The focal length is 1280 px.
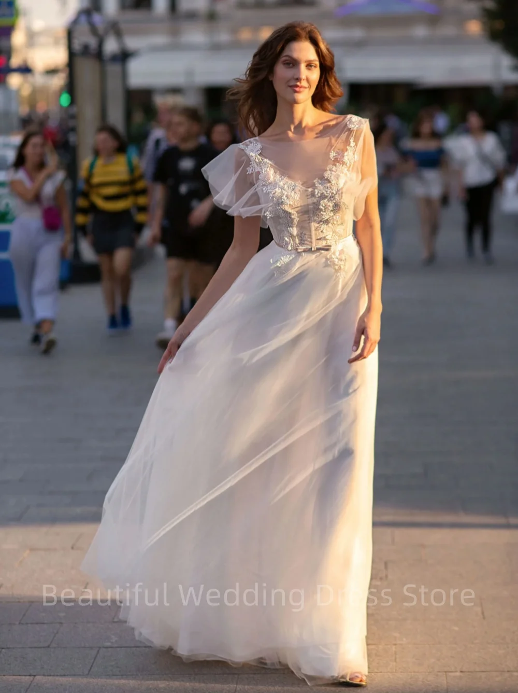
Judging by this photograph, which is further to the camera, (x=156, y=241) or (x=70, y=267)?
(x=70, y=267)

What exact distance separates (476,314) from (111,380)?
4152 millimetres

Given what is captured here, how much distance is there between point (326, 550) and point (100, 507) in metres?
2.29

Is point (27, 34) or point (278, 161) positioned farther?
point (27, 34)

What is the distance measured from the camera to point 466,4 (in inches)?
1913

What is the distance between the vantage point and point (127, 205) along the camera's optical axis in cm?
1113

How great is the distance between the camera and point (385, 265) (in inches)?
634

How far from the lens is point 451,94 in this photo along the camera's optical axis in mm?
47406

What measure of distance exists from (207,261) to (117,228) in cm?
213

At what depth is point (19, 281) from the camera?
1078cm

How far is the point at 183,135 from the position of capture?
959cm

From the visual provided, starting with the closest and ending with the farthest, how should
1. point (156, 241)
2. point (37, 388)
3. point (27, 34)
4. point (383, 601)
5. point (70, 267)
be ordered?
point (383, 601) → point (37, 388) → point (156, 241) → point (70, 267) → point (27, 34)

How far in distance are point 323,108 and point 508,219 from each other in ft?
66.9

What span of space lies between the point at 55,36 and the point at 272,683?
65.8 m

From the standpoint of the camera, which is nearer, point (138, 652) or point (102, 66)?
point (138, 652)

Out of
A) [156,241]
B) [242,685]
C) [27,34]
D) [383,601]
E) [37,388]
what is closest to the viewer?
[242,685]

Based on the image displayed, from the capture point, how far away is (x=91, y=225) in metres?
11.3

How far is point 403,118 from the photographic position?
3747cm

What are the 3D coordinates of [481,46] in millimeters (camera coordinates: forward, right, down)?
(41312, 7219, -9701)

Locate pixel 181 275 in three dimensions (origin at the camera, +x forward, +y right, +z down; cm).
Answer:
(1003, -61, -56)

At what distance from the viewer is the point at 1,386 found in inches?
355

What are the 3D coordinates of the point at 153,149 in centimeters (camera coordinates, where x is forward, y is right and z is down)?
(1527, -126, -236)

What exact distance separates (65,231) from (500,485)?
5.65 m
